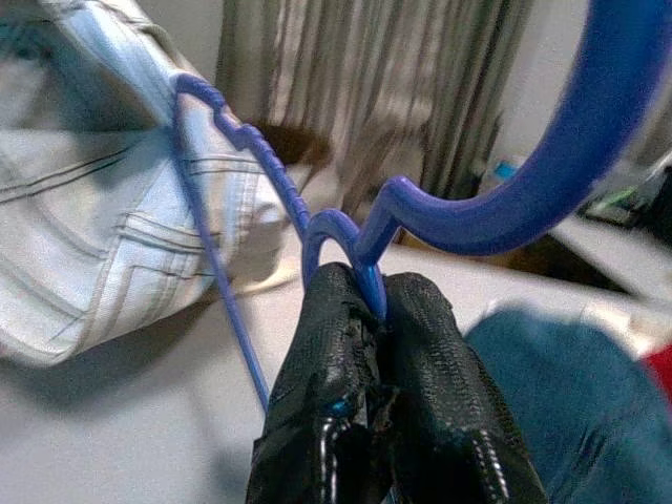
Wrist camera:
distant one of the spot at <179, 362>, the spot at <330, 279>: the spot at <179, 362>
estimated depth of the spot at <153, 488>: 0.240 meters
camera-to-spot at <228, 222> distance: 0.261 meters
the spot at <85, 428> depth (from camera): 0.266 meters
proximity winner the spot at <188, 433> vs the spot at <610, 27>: the spot at <610, 27>
